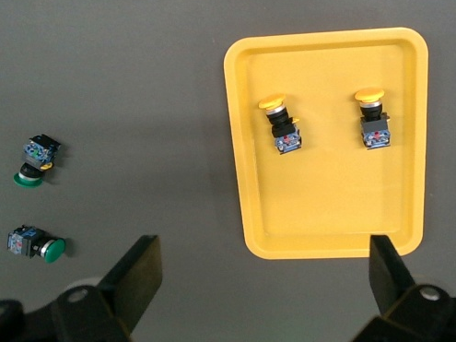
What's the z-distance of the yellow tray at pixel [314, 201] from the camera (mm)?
552 mm.
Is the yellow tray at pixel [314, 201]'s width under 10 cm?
No
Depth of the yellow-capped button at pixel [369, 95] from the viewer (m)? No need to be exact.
It's 0.47 m away.
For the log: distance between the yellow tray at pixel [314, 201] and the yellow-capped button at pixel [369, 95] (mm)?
That's roughly 190 mm.
